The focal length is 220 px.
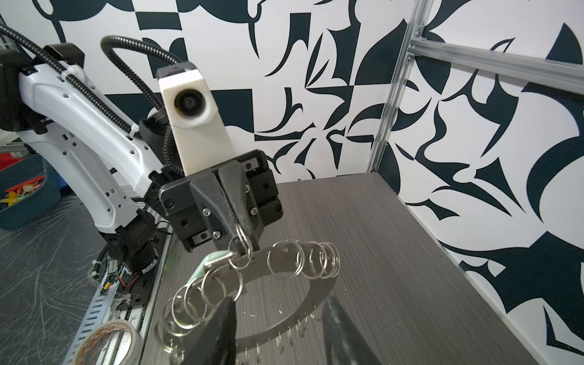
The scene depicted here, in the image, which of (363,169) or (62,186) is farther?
(363,169)

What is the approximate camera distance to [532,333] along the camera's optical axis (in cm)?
45.5

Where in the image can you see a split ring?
(240, 241)

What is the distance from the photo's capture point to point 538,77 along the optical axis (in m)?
0.39

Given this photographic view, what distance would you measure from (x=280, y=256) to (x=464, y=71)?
0.65 meters

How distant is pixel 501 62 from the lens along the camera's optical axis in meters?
0.44

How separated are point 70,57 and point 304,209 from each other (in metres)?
0.58

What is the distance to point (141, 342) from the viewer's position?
1.282ft

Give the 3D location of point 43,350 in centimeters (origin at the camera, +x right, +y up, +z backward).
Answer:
(-44.9, -28.5, -36.7)

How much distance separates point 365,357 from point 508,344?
0.60m

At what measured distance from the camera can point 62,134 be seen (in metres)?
0.30

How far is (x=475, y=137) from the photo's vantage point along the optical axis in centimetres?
53.0

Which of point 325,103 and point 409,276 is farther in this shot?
point 325,103

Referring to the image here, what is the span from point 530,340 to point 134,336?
2.502 ft

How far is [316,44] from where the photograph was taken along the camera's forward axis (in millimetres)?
622

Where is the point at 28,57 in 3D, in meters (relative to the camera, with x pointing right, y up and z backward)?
(-0.315, 0.141, -0.242)

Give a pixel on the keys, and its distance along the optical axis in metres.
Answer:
(212, 259), 0.125 metres

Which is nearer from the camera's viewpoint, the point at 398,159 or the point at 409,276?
the point at 409,276

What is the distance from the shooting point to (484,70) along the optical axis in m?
0.50
